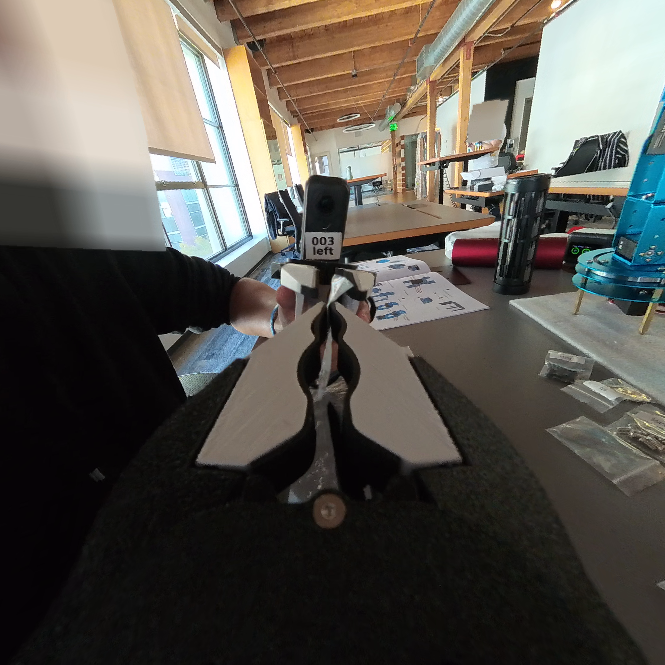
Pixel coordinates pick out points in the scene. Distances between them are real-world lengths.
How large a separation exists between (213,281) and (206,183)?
3794mm

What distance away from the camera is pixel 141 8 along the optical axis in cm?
230.3

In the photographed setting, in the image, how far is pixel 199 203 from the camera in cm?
342.3

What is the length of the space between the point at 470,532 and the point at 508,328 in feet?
1.345

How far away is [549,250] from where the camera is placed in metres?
0.531

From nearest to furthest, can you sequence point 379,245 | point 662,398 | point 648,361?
point 662,398 → point 648,361 → point 379,245

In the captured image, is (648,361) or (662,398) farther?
(648,361)

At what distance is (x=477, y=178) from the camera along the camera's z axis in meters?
2.788

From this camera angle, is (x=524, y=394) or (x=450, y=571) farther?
(x=524, y=394)

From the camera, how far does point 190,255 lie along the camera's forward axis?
10.174ft

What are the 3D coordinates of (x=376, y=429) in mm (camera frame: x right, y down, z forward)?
(11, 25, 71)

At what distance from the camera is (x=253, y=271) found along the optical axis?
13.333ft

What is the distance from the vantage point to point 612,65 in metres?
3.995

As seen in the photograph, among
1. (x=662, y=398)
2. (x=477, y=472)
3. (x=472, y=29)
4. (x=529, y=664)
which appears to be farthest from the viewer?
(x=472, y=29)

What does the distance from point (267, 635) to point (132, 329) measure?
369 mm

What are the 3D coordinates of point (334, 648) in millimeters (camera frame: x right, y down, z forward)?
(0, 42, 37)

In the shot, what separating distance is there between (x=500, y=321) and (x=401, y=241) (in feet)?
2.887

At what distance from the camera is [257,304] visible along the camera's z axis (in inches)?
17.37

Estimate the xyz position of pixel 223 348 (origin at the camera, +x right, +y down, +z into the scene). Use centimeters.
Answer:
(-85.1, 12.4, 216.8)

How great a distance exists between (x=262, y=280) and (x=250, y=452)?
3.770m

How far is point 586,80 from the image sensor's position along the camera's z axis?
4.398 meters

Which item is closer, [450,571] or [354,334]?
[450,571]

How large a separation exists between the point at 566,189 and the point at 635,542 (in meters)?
1.940
